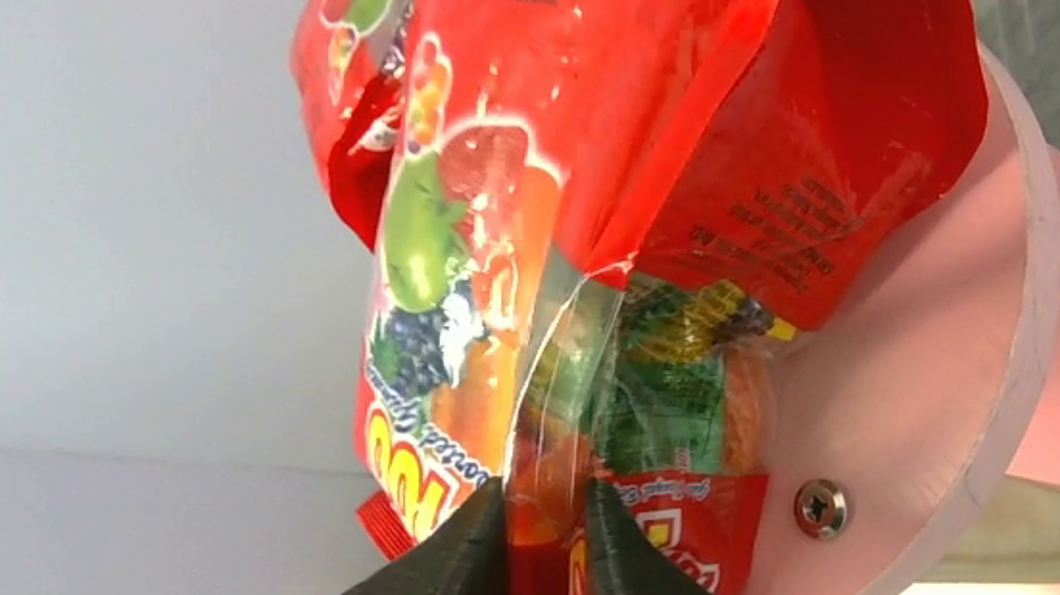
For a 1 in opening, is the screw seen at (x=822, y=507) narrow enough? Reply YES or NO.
YES
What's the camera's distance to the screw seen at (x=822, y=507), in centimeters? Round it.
about 16 cm
